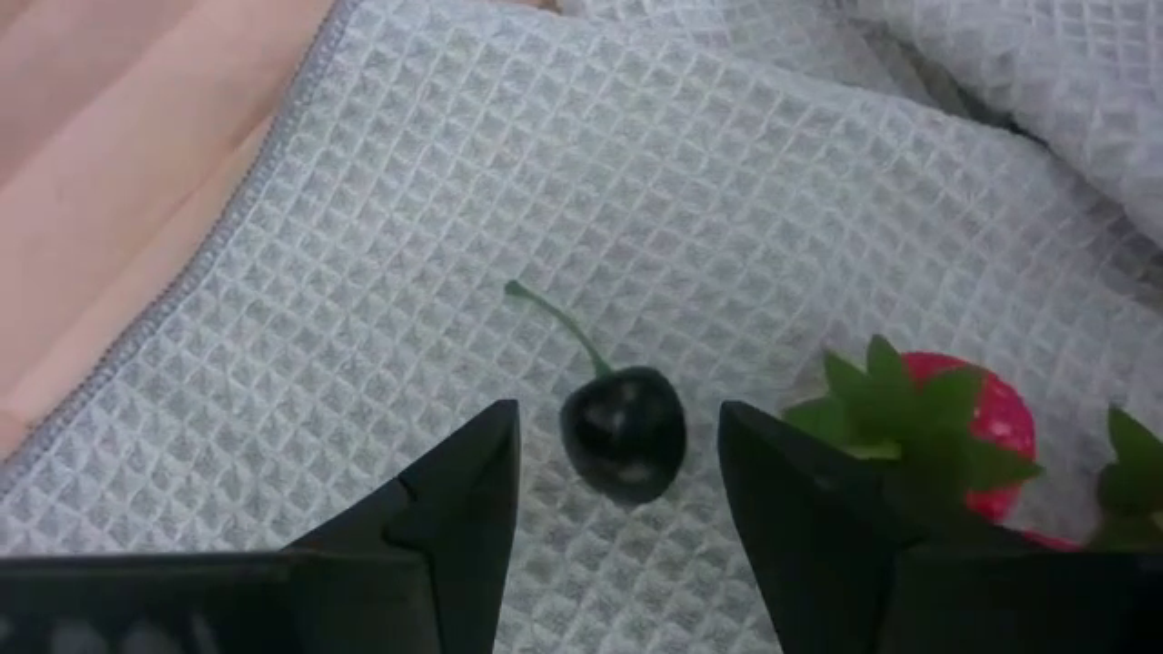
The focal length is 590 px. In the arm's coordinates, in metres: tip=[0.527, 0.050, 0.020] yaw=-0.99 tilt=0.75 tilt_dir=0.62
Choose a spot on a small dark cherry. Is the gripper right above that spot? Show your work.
Small dark cherry: pixel (622, 433)
Going straight down, the gripper lands at: (634, 426)
Error right in the picture ≈ -0.002 m
Error up in the picture ≈ -0.001 m
Picture right, in the arm's axes = (cos(yaw), sin(yaw)) = (cos(-0.99), sin(-0.99)) = (0.549, -0.836)
Picture up, in the arm's axes = (-sin(yaw), cos(yaw)) = (0.836, 0.549)
Move = error right × picture right + error up × picture up = -0.002 × (0.549, -0.836) + (-0.001) × (0.836, 0.549) = (-0.002, 0.001) m
Target = tip + move = (0.527, 0.050) + (-0.002, 0.001) = (0.525, 0.051) m
Length of the move = √((-0.002)² + 0.001²) = 0.002 m
Lined up (within 0.02 m)? 0.002 < 0.02, so yes
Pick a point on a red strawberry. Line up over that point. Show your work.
Red strawberry: pixel (956, 427)
Going straight down, the gripper lands at: (634, 426)
Error right in the picture ≈ 0.055 m
Error up in the picture ≈ -0.002 m
Picture right, in the arm's axes = (cos(yaw), sin(yaw)) = (cos(-0.99), sin(-0.99)) = (0.549, -0.836)
Picture up, in the arm's axes = (-sin(yaw), cos(yaw)) = (0.836, 0.549)
Move = error right × picture right + error up × picture up = 0.055 × (0.549, -0.836) + (-0.002) × (0.836, 0.549) = (0.029, -0.047) m
Target = tip + move = (0.527, 0.050) + (0.029, -0.047) = (0.556, 0.003) m
Length of the move = √(0.029² + (-0.047)²) = 0.055 m
Lined up to begin with (within 0.02 m)? 0.055 ≥ 0.02, so no
